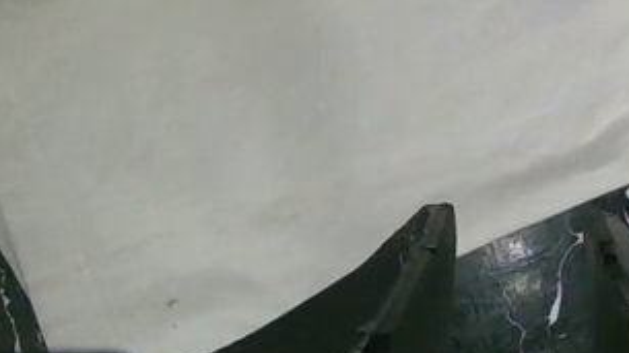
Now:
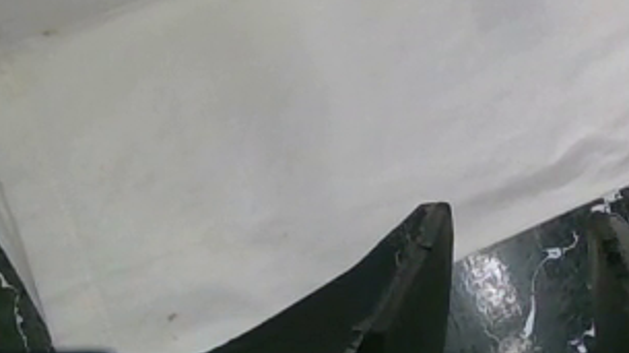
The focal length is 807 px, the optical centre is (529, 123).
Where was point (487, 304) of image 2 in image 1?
[511, 290]
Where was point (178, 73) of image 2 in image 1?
[176, 38]
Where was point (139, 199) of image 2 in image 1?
[134, 176]
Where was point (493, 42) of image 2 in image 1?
[528, 8]
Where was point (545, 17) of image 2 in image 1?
out of view
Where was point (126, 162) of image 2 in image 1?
[120, 135]
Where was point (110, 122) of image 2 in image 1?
[101, 92]
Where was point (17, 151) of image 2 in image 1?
out of view
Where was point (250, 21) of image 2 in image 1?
out of view
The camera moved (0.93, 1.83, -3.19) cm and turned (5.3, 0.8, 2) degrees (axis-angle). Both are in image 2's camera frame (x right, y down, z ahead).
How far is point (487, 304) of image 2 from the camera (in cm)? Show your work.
Match in image 1: (511, 290)
Lens distortion: small
With the camera's turn undone = (511, 290) rotated by (-5.3, -0.8, -2) degrees = (506, 370)
Parallax in y = 370 - 304 = 66 px
Pixels from centre = 370 - 123 = 247 px
Depth = (focal length * move down - pixels from centre * move ahead) / parallax = (807 * 1.83 - 247 * (-3.19)) / 66 = (1476.81 - (-787.93)) / 66 = 2264.74 / 66 = 34.3 cm
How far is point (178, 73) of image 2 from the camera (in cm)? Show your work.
Match in image 1: (176, 38)
Lens distortion: small
With the camera's turn undone = (176, 38) rotated by (-5.3, -0.8, -2) degrees = (163, 125)
Parallax in y = 125 - 73 = 52 px
Pixels from centre = 125 - 123 = 2 px
Depth = (focal length * move down - pixels from centre * move ahead) / parallax = (807 * 1.83 - 2 * (-3.19)) / 52 = (1476.81 - (-6.38)) / 52 = 1483.19 / 52 = 28.5 cm
